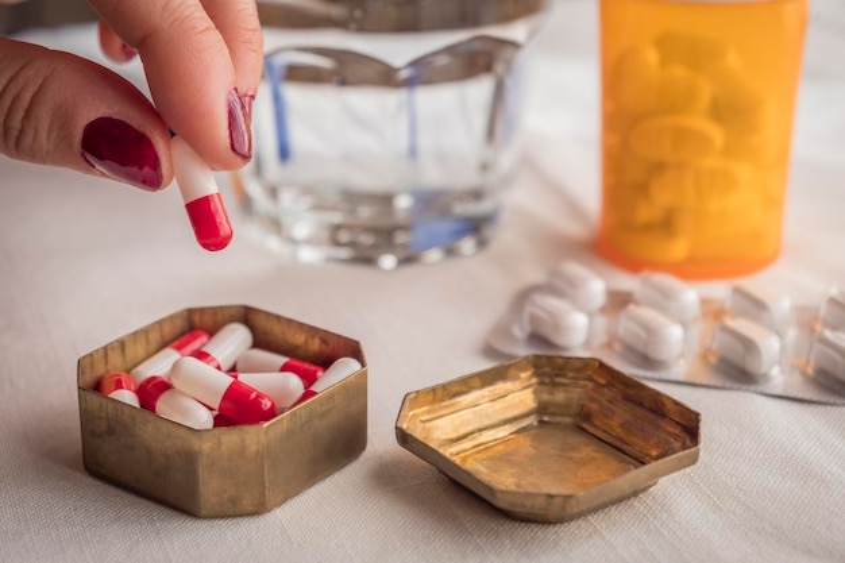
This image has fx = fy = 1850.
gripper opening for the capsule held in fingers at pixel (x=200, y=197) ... 0.6 centimetres
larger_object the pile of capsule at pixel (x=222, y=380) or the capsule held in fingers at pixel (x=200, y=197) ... The pile of capsule
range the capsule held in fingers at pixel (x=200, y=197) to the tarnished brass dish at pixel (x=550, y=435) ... 6.8 centimetres
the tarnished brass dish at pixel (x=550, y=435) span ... 4.8 centimetres
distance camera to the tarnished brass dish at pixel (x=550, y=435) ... 29.9 centimetres
